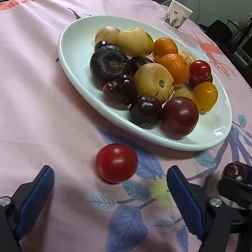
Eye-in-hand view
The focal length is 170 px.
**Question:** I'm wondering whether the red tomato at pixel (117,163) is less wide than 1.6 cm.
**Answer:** No

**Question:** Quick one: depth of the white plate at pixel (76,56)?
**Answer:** 19.0 cm

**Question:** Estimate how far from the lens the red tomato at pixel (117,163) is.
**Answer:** 11.7 cm

